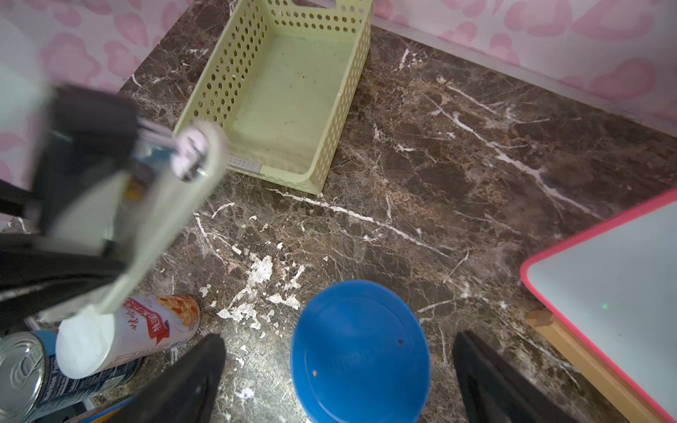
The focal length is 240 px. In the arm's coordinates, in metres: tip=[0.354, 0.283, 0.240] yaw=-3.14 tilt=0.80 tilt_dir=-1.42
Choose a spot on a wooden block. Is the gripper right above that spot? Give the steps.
Wooden block: at (572, 351)
Where the gripper would land: (343, 338)
Error right in the image ≈ 0.195 m
Error up in the image ≈ -0.024 m
Image right, in the arm's axes = (cos(yaw), sin(yaw)) = (cos(-3.14), sin(-3.14)) = (-1.000, -0.002)
Image up, in the arm's axes = (-sin(yaw), cos(yaw)) = (0.002, -1.000)
Move = error right · image right + error up · image up = 0.195 · (-1.000, -0.002) + (-0.024) · (0.002, -1.000) = (-0.195, 0.024) m
Goal = tip + move = (0.354, 0.283) + (-0.195, 0.024) = (0.159, 0.307) m
Length of the move = √((-0.195)² + 0.024²) = 0.196 m
Lined up (within 0.02 m)? 0.196 ≥ 0.02, so no
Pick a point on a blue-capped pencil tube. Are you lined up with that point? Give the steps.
Blue-capped pencil tube: at (361, 351)
Where the gripper would land: (343, 338)
Error right in the image ≈ 0.008 m
Error up in the image ≈ -0.005 m
Image right, in the arm's axes = (cos(yaw), sin(yaw)) = (cos(-3.14), sin(-3.14)) = (-1.000, -0.002)
Image up, in the arm's axes = (-sin(yaw), cos(yaw)) = (0.002, -1.000)
Move = error right · image right + error up · image up = 0.008 · (-1.000, -0.002) + (-0.005) · (0.002, -1.000) = (-0.008, 0.005) m
Goal = tip + move = (0.354, 0.283) + (-0.008, 0.005) = (0.346, 0.288) m
Length of the move = √((-0.008)² + 0.005²) = 0.009 m
Lined up (within 0.02 m)? 0.009 < 0.02, so yes
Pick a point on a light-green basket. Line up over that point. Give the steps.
Light-green basket: at (293, 103)
Where the gripper would land: (343, 338)
Error right in the image ≈ -0.109 m
Error up in the image ≈ 0.314 m
Image right, in the arm's axes = (cos(yaw), sin(yaw)) = (cos(-3.14), sin(-3.14)) = (-1.000, -0.002)
Image up, in the arm's axes = (-sin(yaw), cos(yaw)) = (0.002, -1.000)
Move = error right · image right + error up · image up = -0.109 · (-1.000, -0.002) + 0.314 · (0.002, -1.000) = (0.110, -0.314) m
Goal = tip + move = (0.354, 0.283) + (0.110, -0.314) = (0.464, -0.031) m
Length of the move = √(0.110² + (-0.314)²) = 0.333 m
Lined up before moving (within 0.02 m)? 0.333 ≥ 0.02, so no
